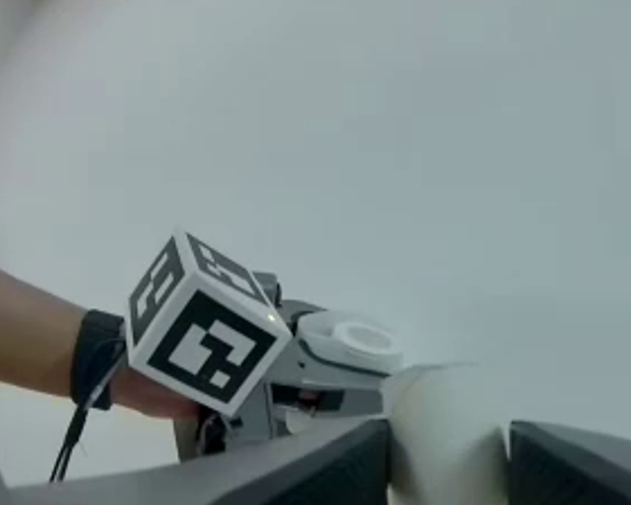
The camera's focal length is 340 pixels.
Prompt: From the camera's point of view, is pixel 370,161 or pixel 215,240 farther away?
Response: pixel 215,240

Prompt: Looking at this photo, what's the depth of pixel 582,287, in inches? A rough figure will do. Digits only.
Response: 12

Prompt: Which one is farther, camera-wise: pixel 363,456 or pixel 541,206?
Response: pixel 541,206

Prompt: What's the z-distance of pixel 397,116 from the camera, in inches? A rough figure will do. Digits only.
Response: 17

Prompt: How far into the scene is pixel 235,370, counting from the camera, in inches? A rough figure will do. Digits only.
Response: 7

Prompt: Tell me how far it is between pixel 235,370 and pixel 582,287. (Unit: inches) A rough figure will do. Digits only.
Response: 14

